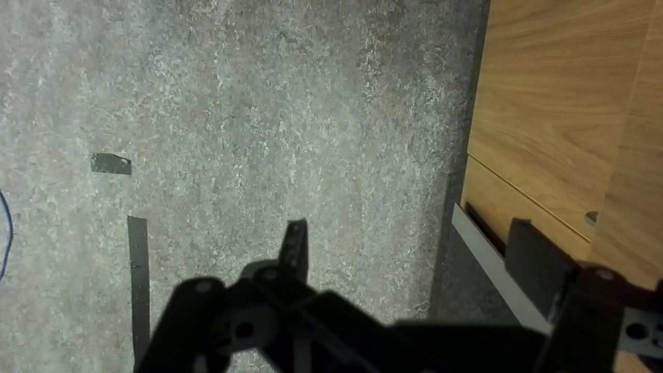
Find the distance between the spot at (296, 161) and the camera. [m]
0.890 m.
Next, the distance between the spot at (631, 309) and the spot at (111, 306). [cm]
118.1 cm.
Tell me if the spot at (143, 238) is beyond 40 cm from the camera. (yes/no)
Yes.
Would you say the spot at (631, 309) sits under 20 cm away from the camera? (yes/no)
Yes.
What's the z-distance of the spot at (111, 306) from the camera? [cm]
102.8 cm.
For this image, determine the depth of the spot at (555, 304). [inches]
5.0 in.
